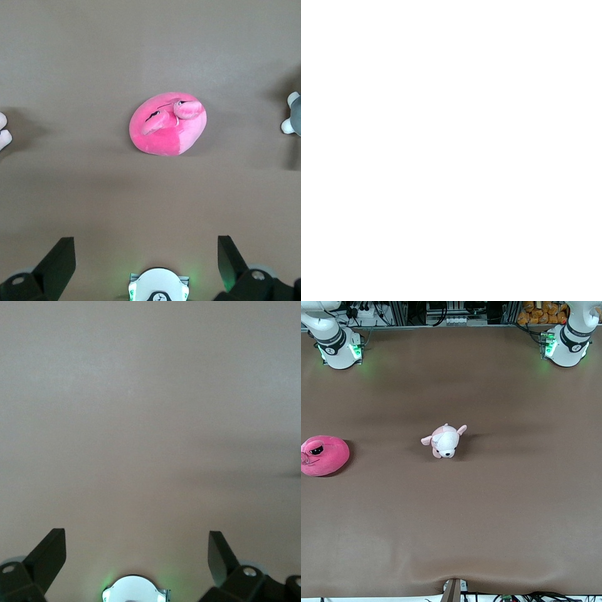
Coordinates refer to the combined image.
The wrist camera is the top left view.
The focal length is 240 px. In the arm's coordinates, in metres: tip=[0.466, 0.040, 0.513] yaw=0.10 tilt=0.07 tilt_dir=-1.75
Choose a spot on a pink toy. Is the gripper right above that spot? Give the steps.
Pink toy: pixel (167, 125)
Spot straight below the gripper: (159, 145)
Error right in the image: about 0.019 m
Error up in the image: about 0.050 m
Image right, in the arm's axes = (cos(yaw), sin(yaw)) = (cos(0.10), sin(0.10)) = (0.995, 0.100)
Image up, in the arm's axes = (-sin(yaw), cos(yaw)) = (-0.100, 0.995)
Move = error right * image right + error up * image up = 0.019 * (0.995, 0.100) + 0.050 * (-0.100, 0.995) = (0.014, 0.052) m
New position = tip + move = (0.466, 0.040) + (0.014, 0.052) = (0.480, 0.092) m
Length of the move = sqrt(0.014^2 + 0.052^2) = 0.054 m
Lined up (within 0.02 m)? 0.054 >= 0.02, so no
